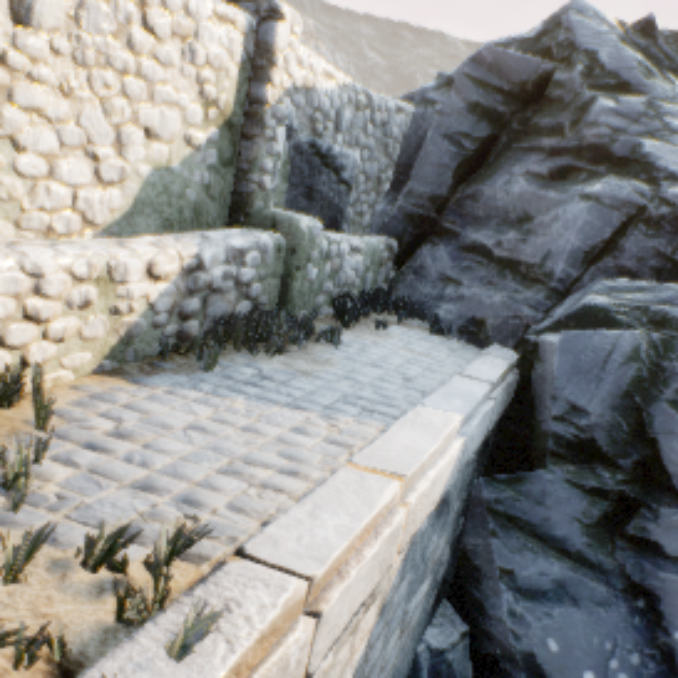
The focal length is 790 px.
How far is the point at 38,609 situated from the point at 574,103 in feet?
32.5

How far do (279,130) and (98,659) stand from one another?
286 inches

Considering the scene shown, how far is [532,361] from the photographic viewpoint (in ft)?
29.2

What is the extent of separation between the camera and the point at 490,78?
11779 millimetres

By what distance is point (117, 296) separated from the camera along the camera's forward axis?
5905 mm

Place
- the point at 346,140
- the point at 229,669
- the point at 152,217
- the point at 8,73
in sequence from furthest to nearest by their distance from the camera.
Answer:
the point at 346,140, the point at 152,217, the point at 8,73, the point at 229,669

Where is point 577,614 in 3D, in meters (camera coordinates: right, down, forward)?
(2.38, 2.75, 7.55)

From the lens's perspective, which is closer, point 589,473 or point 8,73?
point 8,73

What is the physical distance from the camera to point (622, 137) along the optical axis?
32.0ft

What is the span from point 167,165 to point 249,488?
4234 mm

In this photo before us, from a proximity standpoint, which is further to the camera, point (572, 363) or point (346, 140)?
point (346, 140)

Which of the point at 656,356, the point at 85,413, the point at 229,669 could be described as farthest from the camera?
the point at 656,356

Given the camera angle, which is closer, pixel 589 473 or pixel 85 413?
pixel 85 413

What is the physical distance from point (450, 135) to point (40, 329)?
27.1ft

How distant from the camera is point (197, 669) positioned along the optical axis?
2509 mm

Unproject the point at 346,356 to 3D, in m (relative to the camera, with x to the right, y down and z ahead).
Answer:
(0.09, 0.21, 7.98)

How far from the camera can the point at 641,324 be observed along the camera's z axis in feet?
27.5

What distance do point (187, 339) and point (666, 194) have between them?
5.73 meters

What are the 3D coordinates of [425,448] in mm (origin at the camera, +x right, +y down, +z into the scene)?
(584, 740, 5191)

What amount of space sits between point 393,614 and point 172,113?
4.87 meters

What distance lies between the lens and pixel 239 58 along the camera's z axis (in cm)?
840

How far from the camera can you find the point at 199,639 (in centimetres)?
252

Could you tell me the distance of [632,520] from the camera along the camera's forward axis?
7848 millimetres
